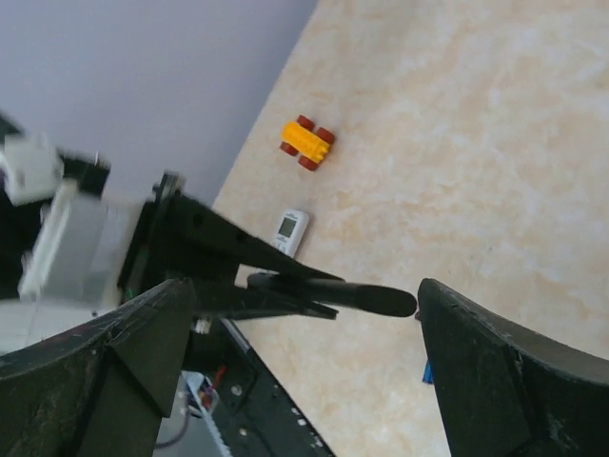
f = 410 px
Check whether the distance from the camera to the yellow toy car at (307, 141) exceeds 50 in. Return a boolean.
false
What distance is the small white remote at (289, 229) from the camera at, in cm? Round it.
57 cm
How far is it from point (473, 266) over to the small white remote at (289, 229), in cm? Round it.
26 cm
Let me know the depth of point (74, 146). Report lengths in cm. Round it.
70 cm
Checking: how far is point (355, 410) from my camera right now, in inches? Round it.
17 in
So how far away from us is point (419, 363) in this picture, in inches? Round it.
16 in
